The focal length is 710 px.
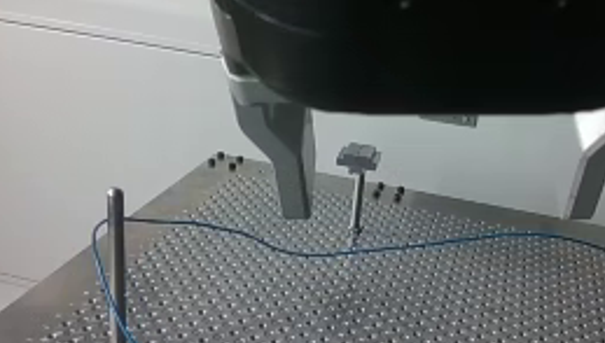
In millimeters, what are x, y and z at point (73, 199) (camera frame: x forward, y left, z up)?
(1771, 540, -67)

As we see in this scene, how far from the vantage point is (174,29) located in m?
1.630

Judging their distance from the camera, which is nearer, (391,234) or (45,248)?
(391,234)

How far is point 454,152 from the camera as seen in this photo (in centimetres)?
142.6

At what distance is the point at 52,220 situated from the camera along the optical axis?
181.5cm

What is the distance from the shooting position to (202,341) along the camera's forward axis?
2.117 ft

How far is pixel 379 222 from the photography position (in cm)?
88.8

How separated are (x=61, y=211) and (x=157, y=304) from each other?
3.886 ft

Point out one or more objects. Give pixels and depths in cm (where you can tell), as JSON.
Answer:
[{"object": "small grey clip", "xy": [358, 155], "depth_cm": 78.2}, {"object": "blue cable", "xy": [536, 234]}, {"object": "upright post", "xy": [115, 274], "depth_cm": 57.8}, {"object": "perforated table", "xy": [463, 341], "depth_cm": 66.4}]

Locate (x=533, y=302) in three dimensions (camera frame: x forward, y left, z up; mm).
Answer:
(736, -246, -140)

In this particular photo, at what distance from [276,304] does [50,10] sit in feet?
4.069

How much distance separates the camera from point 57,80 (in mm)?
1651

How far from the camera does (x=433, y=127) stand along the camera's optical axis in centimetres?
141.9

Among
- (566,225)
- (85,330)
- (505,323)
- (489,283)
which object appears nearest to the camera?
(85,330)

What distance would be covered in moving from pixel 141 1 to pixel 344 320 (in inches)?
52.83

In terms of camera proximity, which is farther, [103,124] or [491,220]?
[103,124]

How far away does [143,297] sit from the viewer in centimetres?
70.6

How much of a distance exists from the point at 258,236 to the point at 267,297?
0.125 metres
